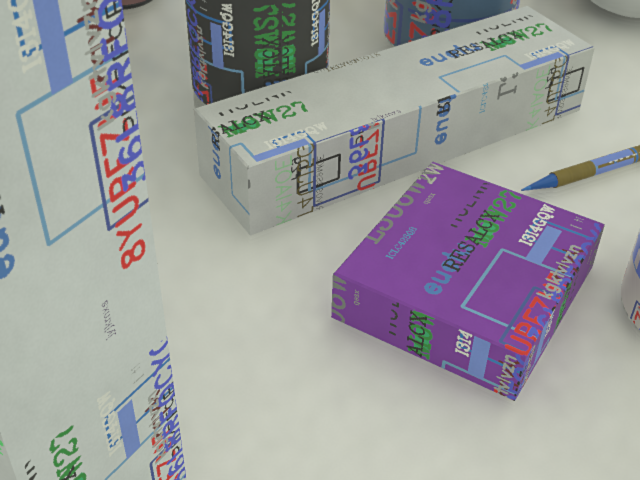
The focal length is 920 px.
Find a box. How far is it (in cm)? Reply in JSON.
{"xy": [386, 115], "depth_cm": 40.4}
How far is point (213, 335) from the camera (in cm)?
35.6
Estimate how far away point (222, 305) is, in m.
0.368
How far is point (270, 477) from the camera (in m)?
0.309
